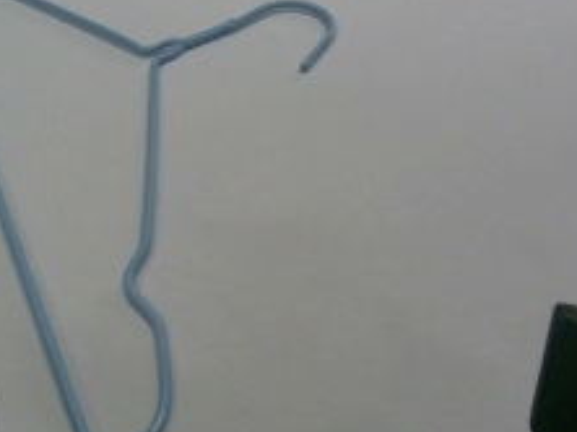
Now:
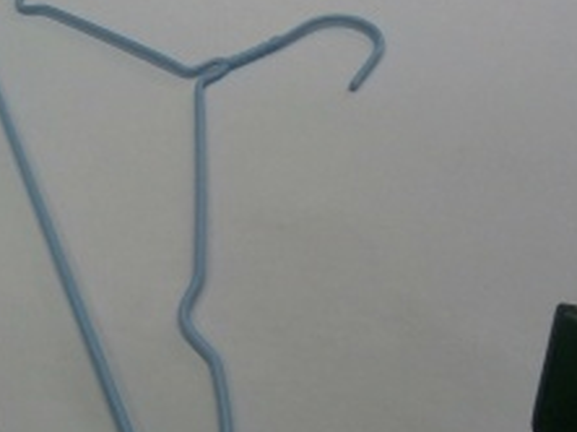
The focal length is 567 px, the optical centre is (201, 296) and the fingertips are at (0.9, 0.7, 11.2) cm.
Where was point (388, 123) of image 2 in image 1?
[336, 103]
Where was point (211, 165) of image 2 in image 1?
[163, 140]
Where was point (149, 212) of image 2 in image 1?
[99, 183]
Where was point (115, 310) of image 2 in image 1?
[62, 276]
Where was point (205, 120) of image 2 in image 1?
[158, 98]
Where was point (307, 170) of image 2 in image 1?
[257, 146]
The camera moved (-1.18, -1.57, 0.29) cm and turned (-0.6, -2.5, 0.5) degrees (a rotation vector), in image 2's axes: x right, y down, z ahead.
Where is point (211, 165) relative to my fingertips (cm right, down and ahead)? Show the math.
Match in image 1: (163, 140)
Lens distortion: small
With the camera's turn undone = (163, 140) rotated by (0.6, 2.5, -0.5) degrees = (186, 134)
Disparity in y = 134 - 165 = -31 px
Pixels from centre = 134 - 296 = -162 px
Depth = (focal length × move down - pixels from centre × move ahead) / disparity = (567 × (-1.57) - (-162) × 0.29) / (-31) = (-890.19 - (-46.98)) / (-31) = -843.21 / (-31) = 27.2 cm
Right of the camera = (x - centre x) × depth / focal length = (211 - 201) × 27.2 / 567 = 0.5 cm
Down from the camera = (y - centre y) × depth / focal length = (165 - 296) × 27.2 / 567 = -6.3 cm
From the fingertips = (right, down, depth) - fingertips = (0.5, -6.3, 27.2) - (0.9, 0.7, 11.2) = (-0.4, -7.0, 16.0) cm
Between the fingers? no
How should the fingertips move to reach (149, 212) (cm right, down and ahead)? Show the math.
Match in image 1: (99, 183)
Lens distortion: small
With the camera's turn undone = (99, 183) rotated by (0.6, 2.5, -0.5) degrees = (123, 178)
Disparity in y = 178 - 212 = -34 px
Pixels from centre = 178 - 296 = -118 px
Depth = (focal length × move down - pixels from centre × move ahead) / disparity = (567 × (-1.57) - (-118) × 0.29) / (-34) = (-890.19 - (-34.22)) / (-34) = -855.97 / (-34) = 25.2 cm
Right of the camera = (x - centre x) × depth / focal length = (149 - 201) × 25.2 / 567 = -2.3 cm
Down from the camera = (y - centre y) × depth / focal length = (212 - 296) × 25.2 / 567 = -3.7 cm
From the fingertips = (right, down, depth) - fingertips = (-2.3, -3.7, 25.2) - (0.9, 0.7, 11.2) = (-3.2, -4.4, 14.0) cm
Between the fingers? no
